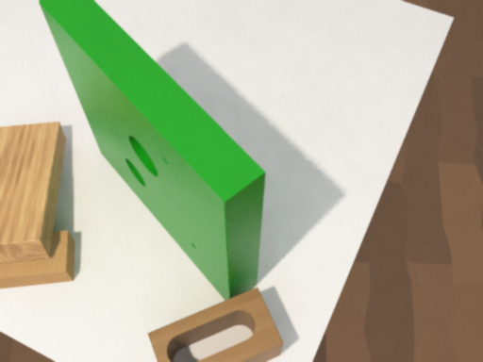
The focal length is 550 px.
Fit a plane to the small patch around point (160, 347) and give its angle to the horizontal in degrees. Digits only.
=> 0
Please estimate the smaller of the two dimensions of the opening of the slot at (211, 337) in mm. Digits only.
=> 20
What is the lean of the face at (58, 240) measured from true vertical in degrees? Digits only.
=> 90
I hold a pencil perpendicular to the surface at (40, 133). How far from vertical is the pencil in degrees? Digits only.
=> 12
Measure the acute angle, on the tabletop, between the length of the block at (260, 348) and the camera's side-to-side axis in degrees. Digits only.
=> 23
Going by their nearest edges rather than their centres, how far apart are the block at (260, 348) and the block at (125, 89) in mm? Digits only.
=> 5
